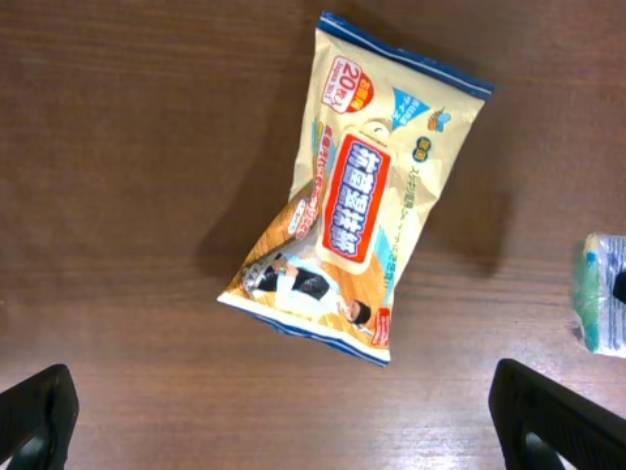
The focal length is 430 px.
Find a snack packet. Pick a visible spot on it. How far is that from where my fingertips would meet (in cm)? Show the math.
Where the fingertips would meet: pixel (283, 385), depth ≈ 9.5 cm
Snack packet: pixel (394, 106), depth ≈ 30.4 cm
Ahead = object depth - fingertip depth = 30.4 - 9.5 = 20.9 cm
Right of the fingertips ≈ 7.7 cm
Down from the fingertips ≈ -12.7 cm
Total distance = sqrt(ahead^2 + right^2 + down^2) = sqrt(20.9^2 + 7.7^2 + (-12.7)^2) = 25.6 cm
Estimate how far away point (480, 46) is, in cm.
33.0
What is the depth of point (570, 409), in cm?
7.1
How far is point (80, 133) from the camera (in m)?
0.311
